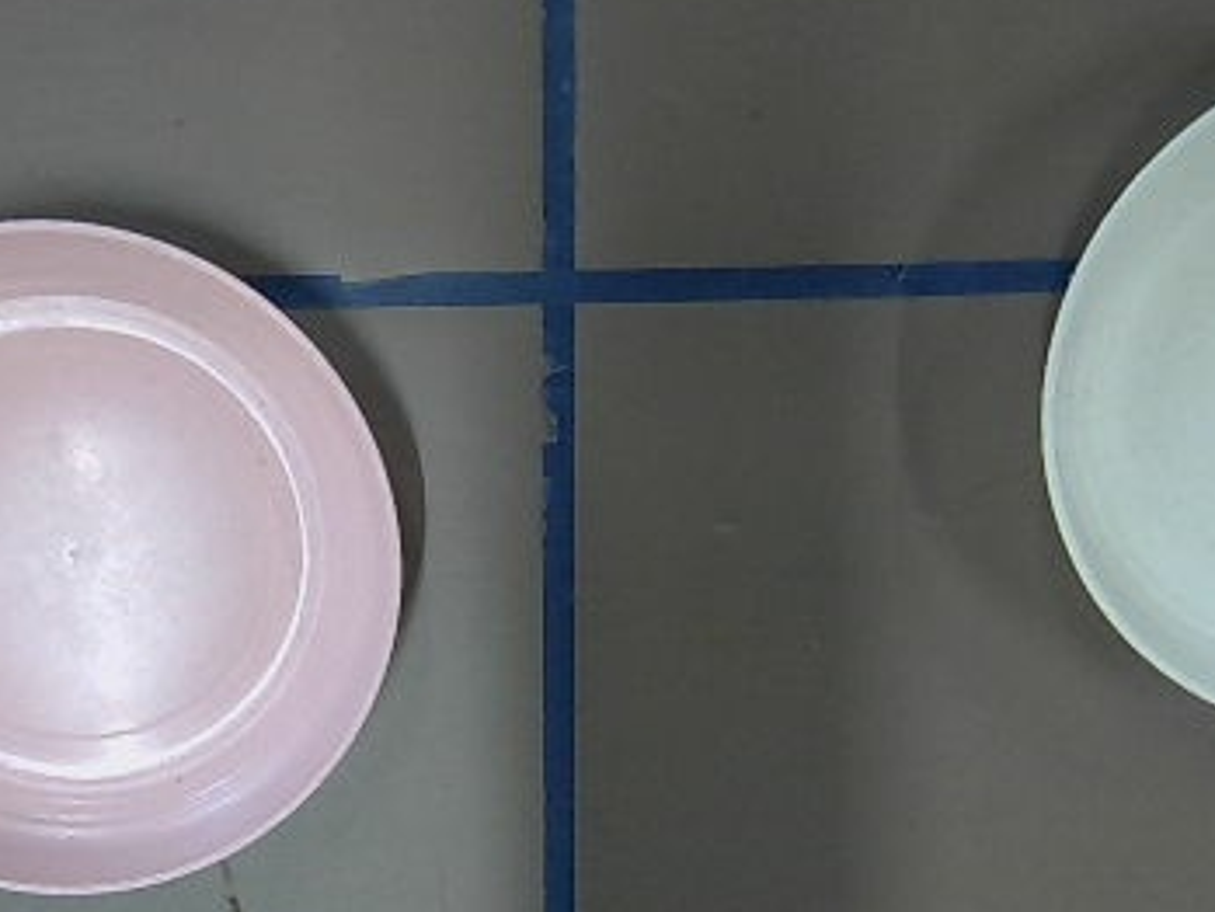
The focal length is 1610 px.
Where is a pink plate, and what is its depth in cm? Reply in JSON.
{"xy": [53, 555], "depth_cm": 49.4}
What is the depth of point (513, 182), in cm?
47.5
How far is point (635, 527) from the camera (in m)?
0.49
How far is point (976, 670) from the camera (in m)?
0.50
